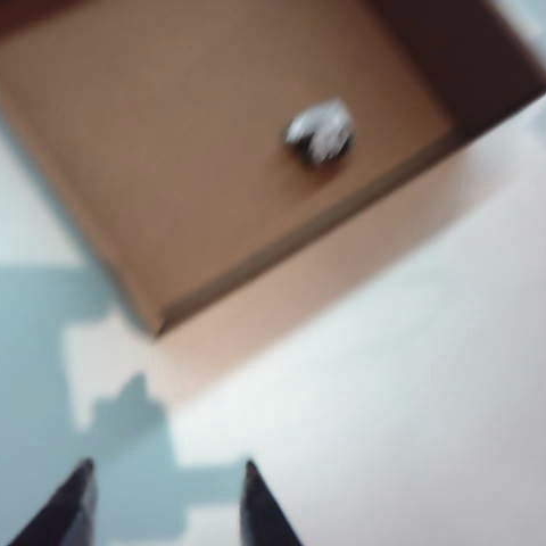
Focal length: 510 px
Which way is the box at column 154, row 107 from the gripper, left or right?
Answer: Left
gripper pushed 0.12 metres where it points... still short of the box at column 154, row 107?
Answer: Yes
